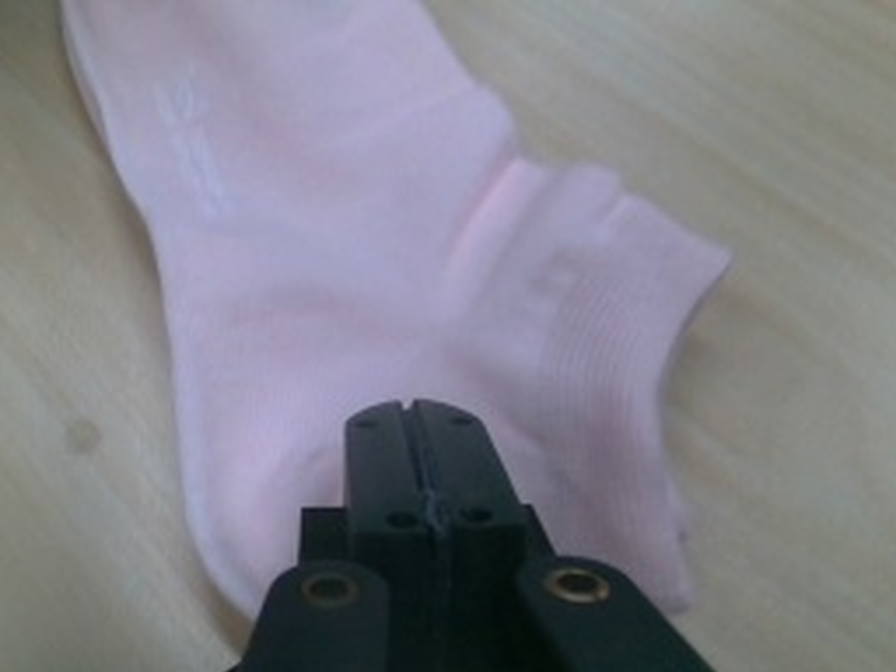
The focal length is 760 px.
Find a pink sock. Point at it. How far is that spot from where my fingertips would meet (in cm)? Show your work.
Where the fingertips would meet: at (402, 463), depth ≈ 11.2 cm
Pink sock: at (397, 267), depth ≈ 12.7 cm
Forward = object depth - fingertip depth = 12.7 - 11.2 = 1.5 cm
Right of the fingertips ≈ 0.0 cm
Down from the fingertips ≈ -3.2 cm
Straight-line distance = √(forward² + right² + down²) = √(1.5² + 0.0² + (-3.2)²) = 3.5 cm
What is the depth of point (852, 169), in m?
0.16
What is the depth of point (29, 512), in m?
0.12
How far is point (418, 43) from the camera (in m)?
0.17
